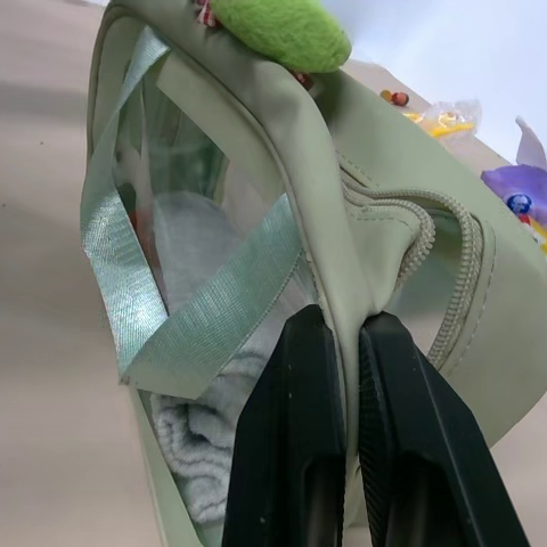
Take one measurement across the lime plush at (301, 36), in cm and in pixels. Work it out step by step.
True size: about 3.1 cm
Edge pixels: (236, 36), (347, 36)
Size in pixels = 347 - 236 = 111 px
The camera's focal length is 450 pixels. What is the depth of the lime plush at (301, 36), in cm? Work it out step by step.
Depth = focal length * true size / size in pixels = 450 * 3.1 / 111 = 12.6 cm
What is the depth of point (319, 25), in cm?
12.1
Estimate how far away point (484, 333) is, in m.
0.102
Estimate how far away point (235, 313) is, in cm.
12.0
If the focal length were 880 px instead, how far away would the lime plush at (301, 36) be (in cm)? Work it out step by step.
Depth = focal length * true size / size in pixels = 880 * 3.1 / 111 = 24.6 cm
